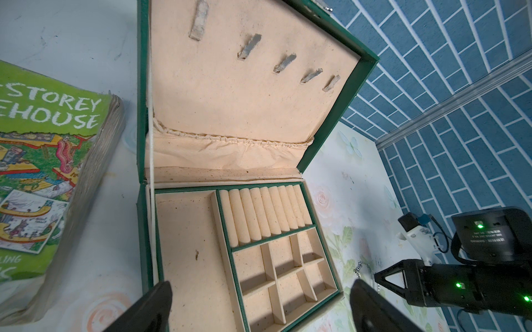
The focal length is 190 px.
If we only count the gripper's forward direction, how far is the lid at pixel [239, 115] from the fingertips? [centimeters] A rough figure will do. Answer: 14 cm
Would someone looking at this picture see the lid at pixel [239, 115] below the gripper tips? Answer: No
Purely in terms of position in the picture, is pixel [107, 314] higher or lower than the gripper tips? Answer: Lower
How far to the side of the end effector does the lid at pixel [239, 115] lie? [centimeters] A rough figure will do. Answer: Left by 2 cm
